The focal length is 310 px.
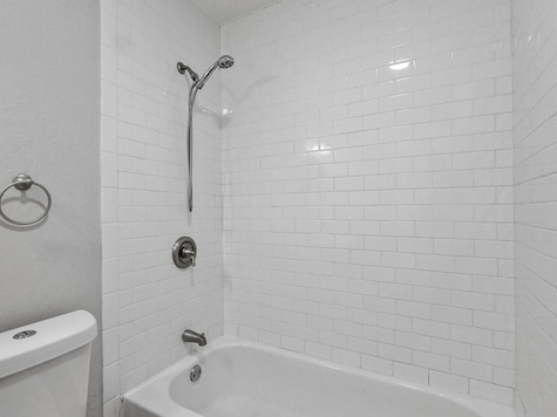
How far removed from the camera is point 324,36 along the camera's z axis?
5.46 ft

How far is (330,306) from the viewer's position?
1649mm

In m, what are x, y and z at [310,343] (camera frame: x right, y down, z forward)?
(0.17, 0.74, 1.69)

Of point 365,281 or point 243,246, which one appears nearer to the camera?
point 365,281

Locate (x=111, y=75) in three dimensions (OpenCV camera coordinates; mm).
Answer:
(-711, -566, 1255)

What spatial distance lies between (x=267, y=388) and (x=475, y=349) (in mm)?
1040

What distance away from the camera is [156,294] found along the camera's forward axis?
1.44 meters

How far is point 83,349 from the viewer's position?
0.93m

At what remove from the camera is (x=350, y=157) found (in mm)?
1594

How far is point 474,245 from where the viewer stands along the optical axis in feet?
4.50

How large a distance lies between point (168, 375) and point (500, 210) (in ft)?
5.39

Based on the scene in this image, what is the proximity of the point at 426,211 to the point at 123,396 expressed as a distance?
1553mm

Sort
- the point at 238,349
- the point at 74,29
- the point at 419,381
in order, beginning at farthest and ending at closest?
the point at 238,349 > the point at 419,381 > the point at 74,29

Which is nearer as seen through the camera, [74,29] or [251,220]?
[74,29]

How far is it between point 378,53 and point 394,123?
0.36 metres

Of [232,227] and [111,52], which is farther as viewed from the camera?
[232,227]

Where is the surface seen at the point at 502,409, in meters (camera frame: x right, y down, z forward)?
(0.89, 0.81, 1.31)

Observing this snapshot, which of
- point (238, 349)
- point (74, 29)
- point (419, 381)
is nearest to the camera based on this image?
point (74, 29)

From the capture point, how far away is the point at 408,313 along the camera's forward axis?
1.48 meters

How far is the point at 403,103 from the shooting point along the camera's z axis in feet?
4.87

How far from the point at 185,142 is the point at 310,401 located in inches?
60.0

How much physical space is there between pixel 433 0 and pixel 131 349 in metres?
2.05

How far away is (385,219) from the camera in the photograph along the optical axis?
1.52m
